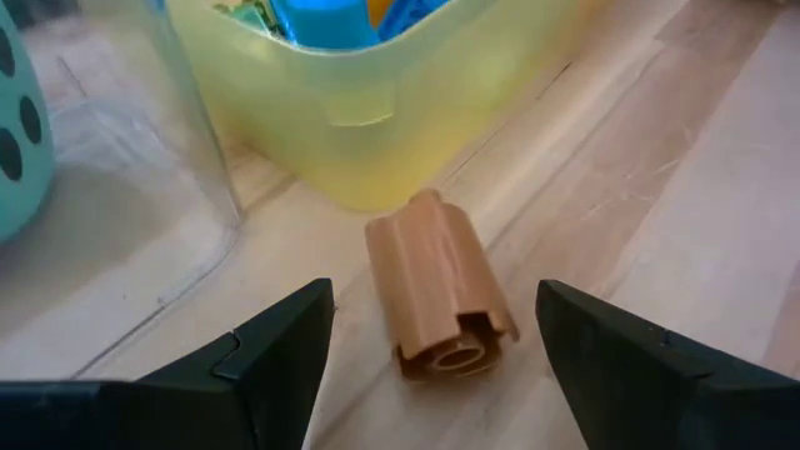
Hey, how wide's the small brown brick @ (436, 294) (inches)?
about 1.1 in
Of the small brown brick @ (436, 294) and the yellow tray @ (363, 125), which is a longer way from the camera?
the yellow tray
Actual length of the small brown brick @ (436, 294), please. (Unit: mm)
about 47 mm
